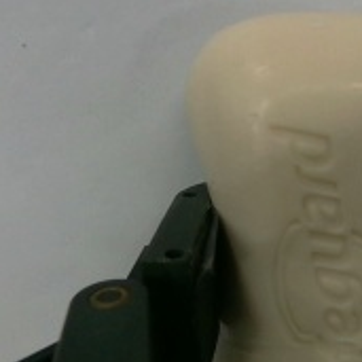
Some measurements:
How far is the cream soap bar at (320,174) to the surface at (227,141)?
The real-world distance between the cream soap bar at (320,174) and the surface at (227,141) is approximately 0.017 m.

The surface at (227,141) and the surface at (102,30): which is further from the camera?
As for the surface at (227,141) and the surface at (102,30), the farther away is the surface at (102,30).

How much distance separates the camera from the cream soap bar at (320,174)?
The distance between the lens and the cream soap bar at (320,174) is 0.074 m.

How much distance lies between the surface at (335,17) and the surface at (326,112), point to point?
The Euclidean distance from the surface at (335,17) to the surface at (326,112) measures 0.020 m.

